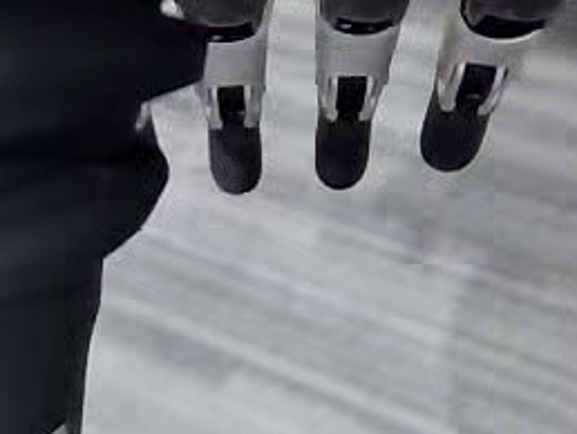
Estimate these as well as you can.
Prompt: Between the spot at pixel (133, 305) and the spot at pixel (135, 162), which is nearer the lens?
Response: spot at pixel (135, 162)

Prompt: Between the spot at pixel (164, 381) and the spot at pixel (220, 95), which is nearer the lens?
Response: spot at pixel (220, 95)

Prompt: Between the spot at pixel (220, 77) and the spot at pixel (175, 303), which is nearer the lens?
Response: spot at pixel (220, 77)

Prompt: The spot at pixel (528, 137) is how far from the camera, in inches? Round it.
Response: 25

